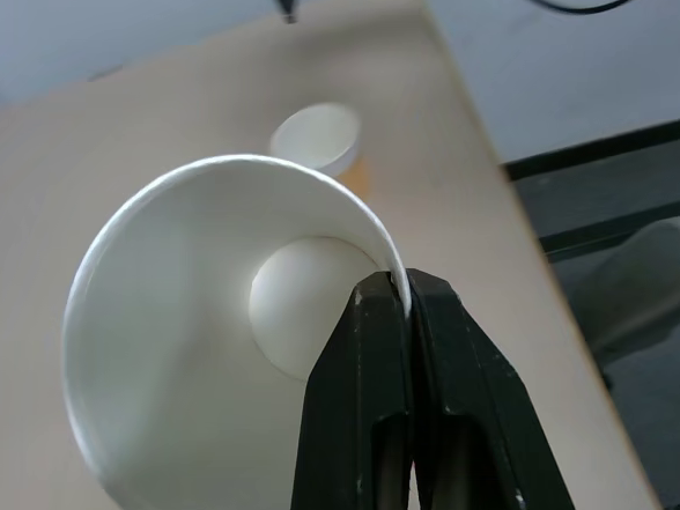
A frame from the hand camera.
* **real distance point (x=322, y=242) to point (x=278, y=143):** 9 in.
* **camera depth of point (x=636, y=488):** 10 in.
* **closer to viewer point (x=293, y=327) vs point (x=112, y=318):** Point (x=112, y=318).
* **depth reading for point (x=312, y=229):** 5 in.
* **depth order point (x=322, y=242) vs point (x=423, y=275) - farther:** Point (x=322, y=242).
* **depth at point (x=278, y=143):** 14 in.
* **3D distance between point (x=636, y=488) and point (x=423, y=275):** 10 in.
